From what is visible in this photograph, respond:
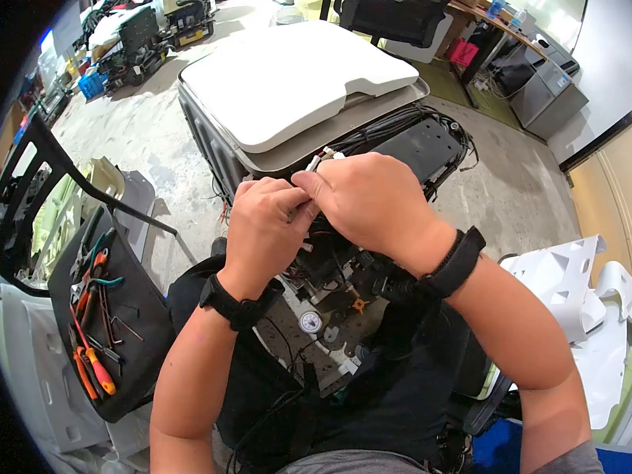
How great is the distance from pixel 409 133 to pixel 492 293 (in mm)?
277

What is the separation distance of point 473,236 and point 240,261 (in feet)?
0.648

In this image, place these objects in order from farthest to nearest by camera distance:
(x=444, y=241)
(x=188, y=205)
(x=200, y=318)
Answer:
(x=188, y=205) > (x=200, y=318) > (x=444, y=241)

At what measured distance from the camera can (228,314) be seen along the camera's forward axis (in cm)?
78.5

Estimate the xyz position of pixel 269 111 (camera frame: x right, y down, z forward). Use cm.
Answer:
(-6.5, -16.2, 28.4)

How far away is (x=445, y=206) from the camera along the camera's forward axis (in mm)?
997

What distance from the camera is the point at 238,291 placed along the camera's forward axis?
211 mm

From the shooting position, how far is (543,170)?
1274 millimetres

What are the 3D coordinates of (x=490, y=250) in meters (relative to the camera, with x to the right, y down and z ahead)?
(0.826, 0.058, 0.951)

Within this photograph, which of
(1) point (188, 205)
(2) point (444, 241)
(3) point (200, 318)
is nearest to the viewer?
(2) point (444, 241)

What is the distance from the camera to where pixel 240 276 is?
21.0 centimetres

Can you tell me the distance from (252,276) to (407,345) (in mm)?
609

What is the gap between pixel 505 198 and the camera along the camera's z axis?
42.36 inches

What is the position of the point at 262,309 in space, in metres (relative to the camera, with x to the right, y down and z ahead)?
(-0.189, 0.245, 0.807)

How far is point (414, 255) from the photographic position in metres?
0.171

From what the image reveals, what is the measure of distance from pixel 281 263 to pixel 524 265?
97.9 cm

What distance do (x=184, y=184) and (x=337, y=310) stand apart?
81.7cm

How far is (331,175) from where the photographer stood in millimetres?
191

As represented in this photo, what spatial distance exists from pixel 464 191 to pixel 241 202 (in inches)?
46.12

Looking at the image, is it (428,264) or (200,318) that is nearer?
(428,264)

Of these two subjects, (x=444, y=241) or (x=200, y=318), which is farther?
(x=200, y=318)

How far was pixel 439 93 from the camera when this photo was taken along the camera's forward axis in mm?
1321
